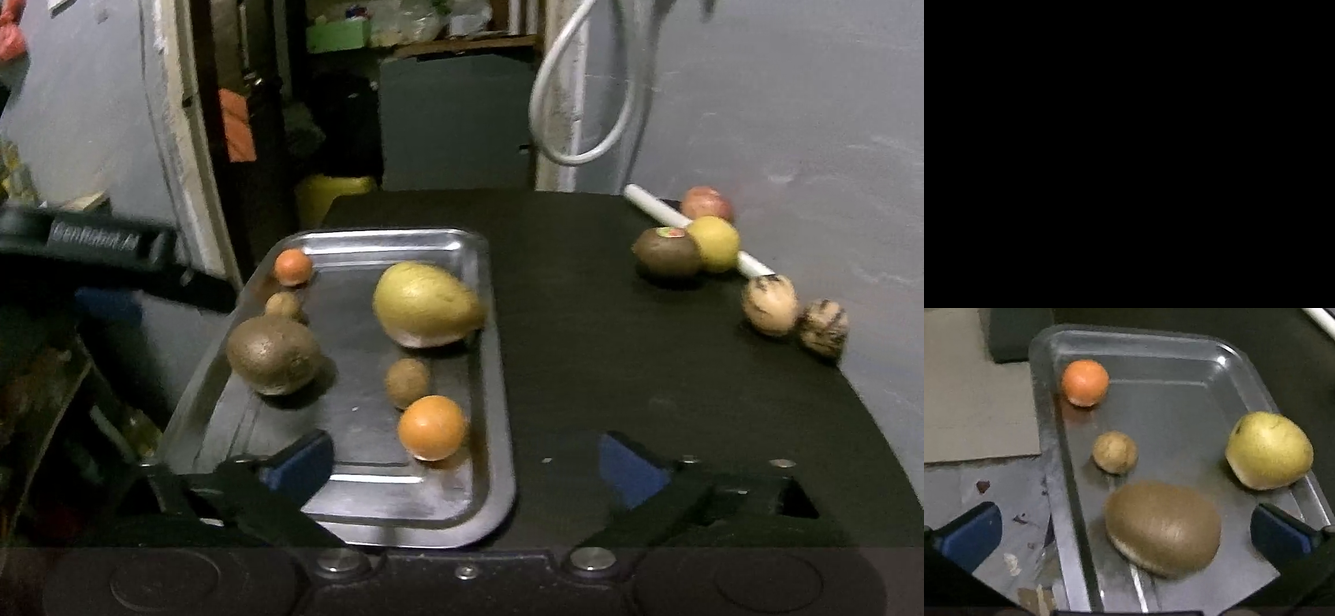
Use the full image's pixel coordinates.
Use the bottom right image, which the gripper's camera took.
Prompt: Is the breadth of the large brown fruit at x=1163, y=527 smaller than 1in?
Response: Nope.

